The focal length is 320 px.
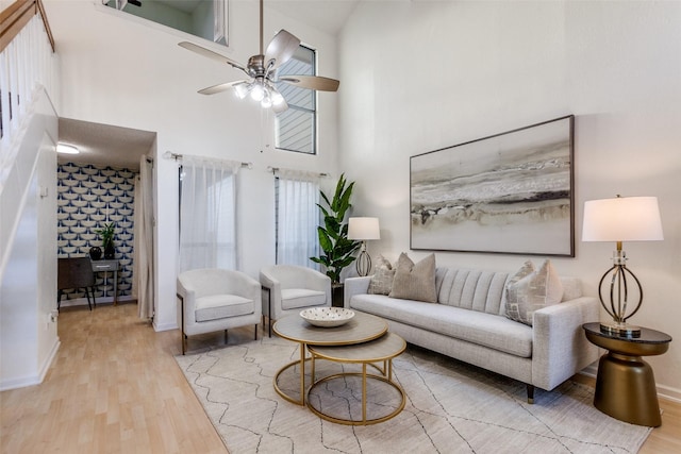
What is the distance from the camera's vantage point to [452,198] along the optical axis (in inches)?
143

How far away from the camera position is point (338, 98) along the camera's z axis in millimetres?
5543

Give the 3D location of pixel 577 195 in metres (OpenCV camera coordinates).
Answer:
(2.00, -0.27, 2.69)

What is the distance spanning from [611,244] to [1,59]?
4.16 metres

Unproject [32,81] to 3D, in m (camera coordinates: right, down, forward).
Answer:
(-2.31, -1.09, 2.39)

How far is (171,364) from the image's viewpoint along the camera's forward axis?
9.66ft

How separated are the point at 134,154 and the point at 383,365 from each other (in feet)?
15.7

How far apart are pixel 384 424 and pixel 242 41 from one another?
16.3 ft

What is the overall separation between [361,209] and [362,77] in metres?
2.10

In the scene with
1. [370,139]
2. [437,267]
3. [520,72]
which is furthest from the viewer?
[370,139]

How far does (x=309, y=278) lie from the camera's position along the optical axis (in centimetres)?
433

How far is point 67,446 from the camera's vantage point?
5.82ft

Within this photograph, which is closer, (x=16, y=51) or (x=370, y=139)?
(x=16, y=51)

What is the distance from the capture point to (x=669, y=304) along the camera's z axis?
2.25 meters

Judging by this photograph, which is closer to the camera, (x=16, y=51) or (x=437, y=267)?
(x=16, y=51)

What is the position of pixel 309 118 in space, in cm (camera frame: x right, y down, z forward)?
(-54, -186, 547)

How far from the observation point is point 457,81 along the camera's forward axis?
11.8 ft

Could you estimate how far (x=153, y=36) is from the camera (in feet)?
12.8

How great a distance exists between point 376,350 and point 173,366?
197 cm

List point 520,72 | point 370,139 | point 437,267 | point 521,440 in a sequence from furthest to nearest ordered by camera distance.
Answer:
1. point 370,139
2. point 437,267
3. point 520,72
4. point 521,440

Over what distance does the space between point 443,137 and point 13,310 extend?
170 inches

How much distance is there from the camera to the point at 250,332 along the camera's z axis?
154 inches

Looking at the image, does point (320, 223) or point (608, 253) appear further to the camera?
point (320, 223)
